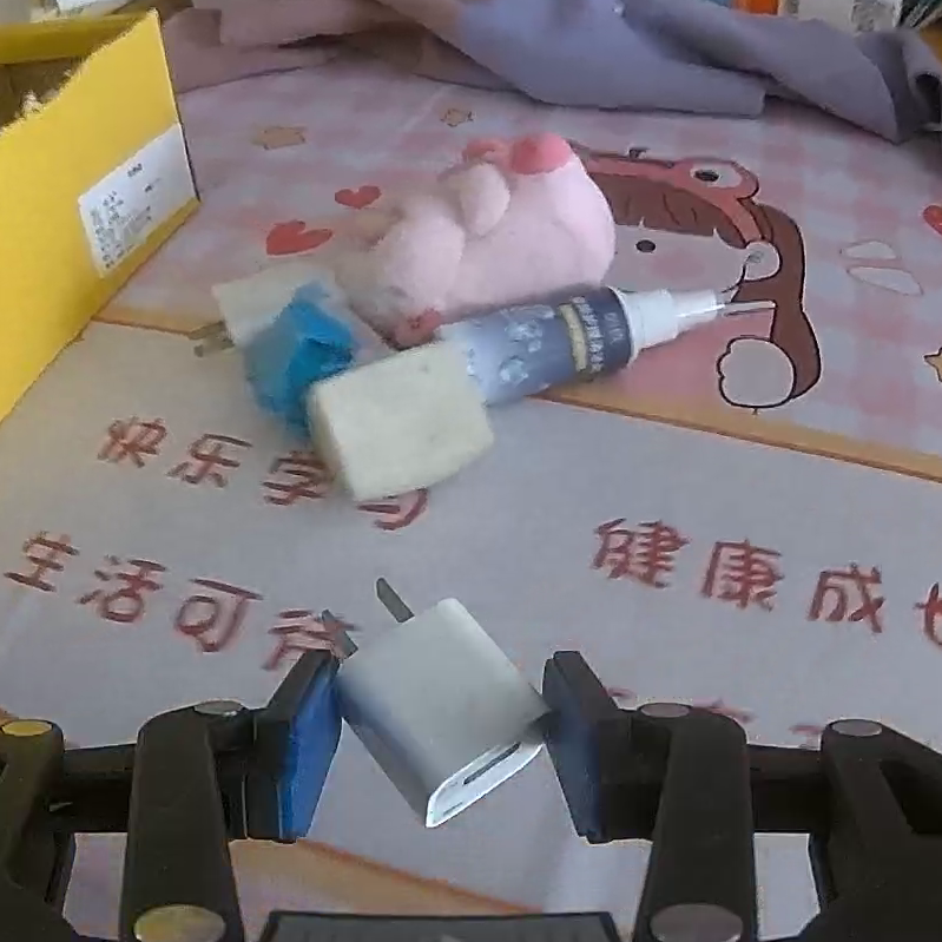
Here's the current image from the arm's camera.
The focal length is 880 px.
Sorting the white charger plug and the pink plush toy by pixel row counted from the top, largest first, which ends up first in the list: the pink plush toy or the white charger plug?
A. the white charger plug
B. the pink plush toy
A. the white charger plug
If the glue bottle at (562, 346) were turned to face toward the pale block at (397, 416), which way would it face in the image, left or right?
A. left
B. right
A. left
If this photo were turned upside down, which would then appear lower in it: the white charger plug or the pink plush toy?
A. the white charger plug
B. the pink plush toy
B. the pink plush toy
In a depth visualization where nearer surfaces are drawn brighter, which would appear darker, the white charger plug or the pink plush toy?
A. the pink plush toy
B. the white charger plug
A. the pink plush toy
